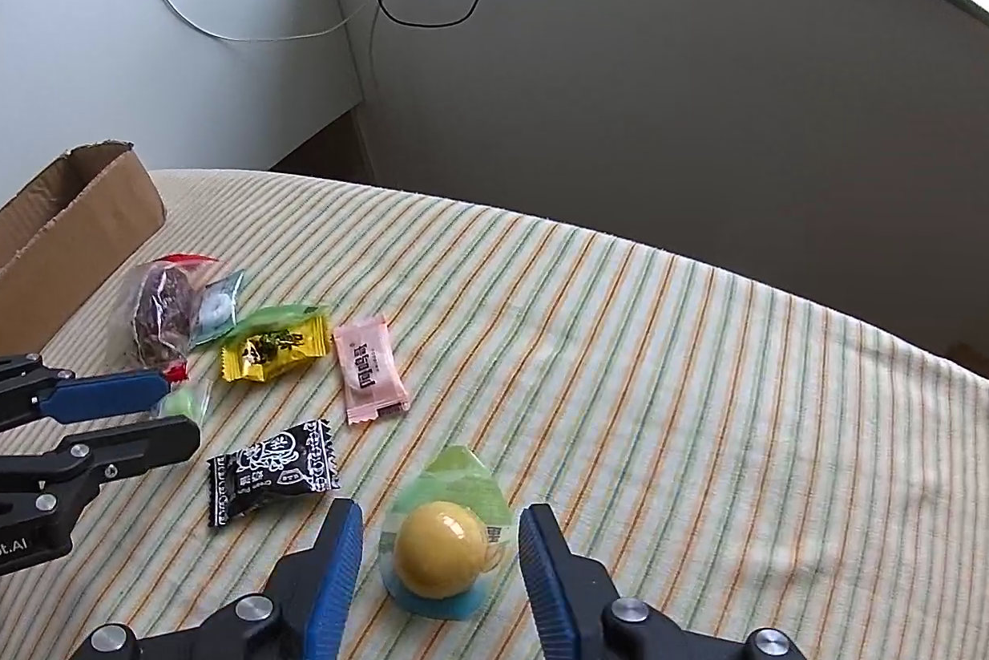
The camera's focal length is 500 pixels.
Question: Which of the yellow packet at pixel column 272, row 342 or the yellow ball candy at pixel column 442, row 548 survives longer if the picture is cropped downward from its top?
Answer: the yellow ball candy

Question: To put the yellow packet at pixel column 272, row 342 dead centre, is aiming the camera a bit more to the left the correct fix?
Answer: yes

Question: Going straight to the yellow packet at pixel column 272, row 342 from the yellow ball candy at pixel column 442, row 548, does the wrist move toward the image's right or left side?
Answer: left

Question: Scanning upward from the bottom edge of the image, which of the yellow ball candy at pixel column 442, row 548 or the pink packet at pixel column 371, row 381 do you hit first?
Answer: the yellow ball candy

